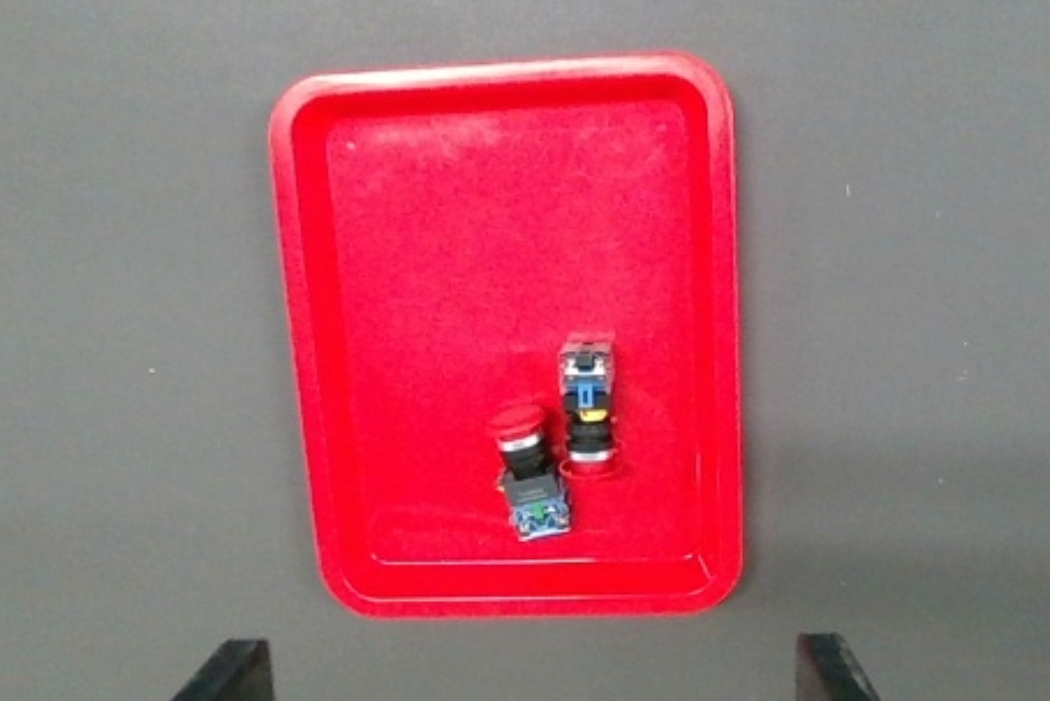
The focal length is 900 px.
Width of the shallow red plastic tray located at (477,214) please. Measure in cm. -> 26.6 centimetres
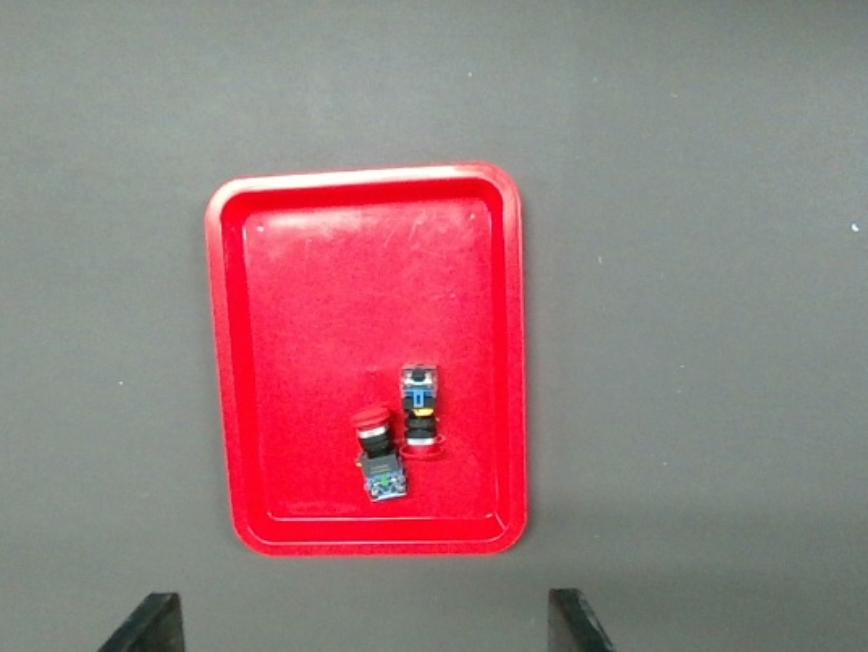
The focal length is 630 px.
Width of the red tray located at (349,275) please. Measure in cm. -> 26.7 centimetres
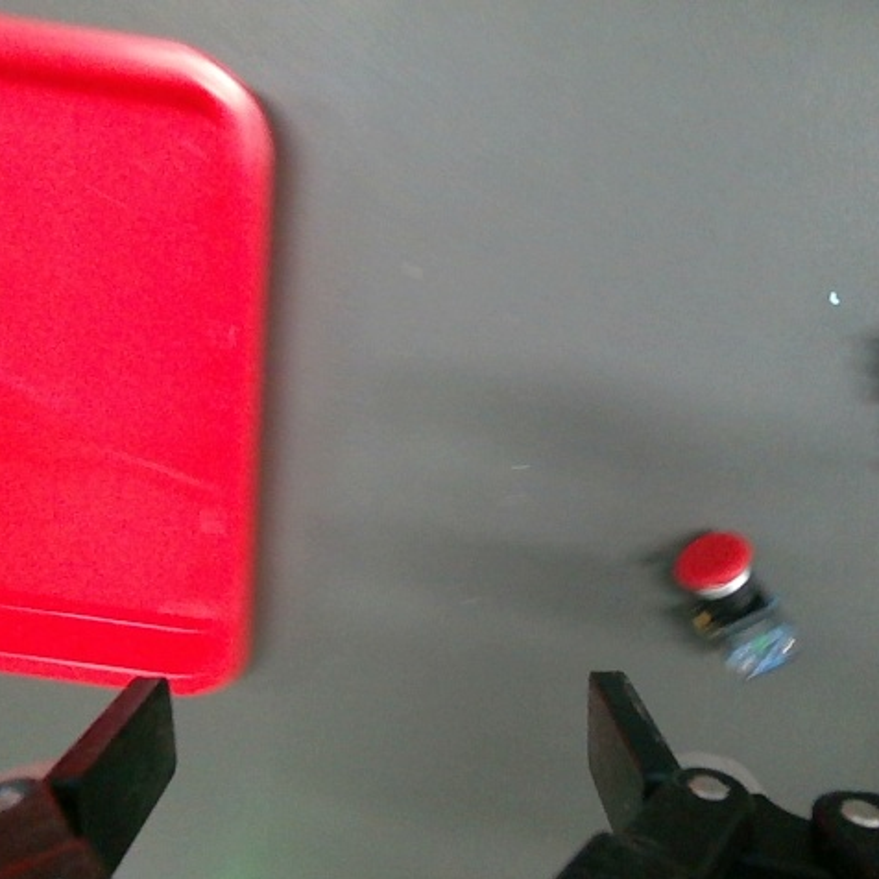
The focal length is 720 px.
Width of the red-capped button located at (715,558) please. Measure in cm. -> 2.8 centimetres
